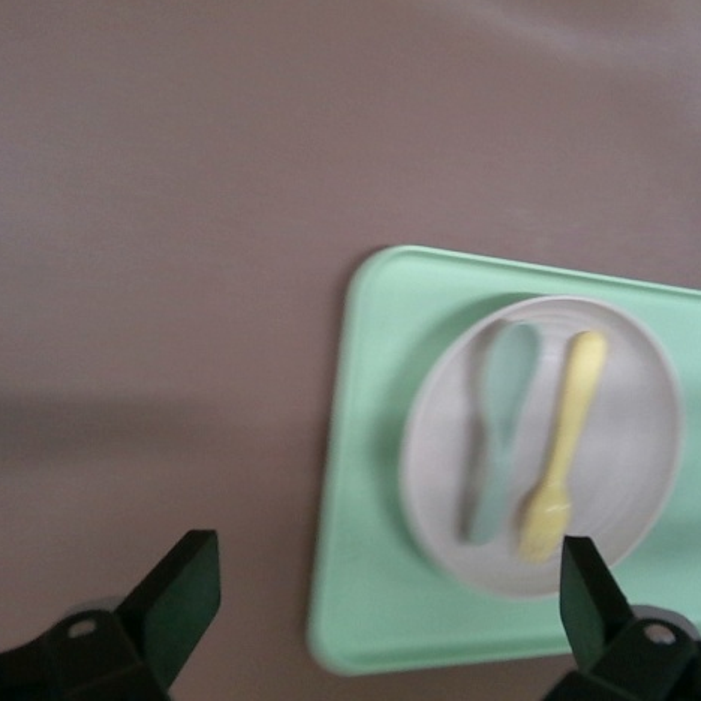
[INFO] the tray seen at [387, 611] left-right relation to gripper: Left
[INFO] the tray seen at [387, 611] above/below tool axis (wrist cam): 12.1 cm down
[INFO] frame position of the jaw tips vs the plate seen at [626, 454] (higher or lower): Lower
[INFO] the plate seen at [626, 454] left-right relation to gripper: Right
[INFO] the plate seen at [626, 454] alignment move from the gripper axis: 14.5 cm right and 3.0 cm down
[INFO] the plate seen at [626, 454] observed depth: 39.3 cm
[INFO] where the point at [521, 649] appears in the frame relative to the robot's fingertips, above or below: Below
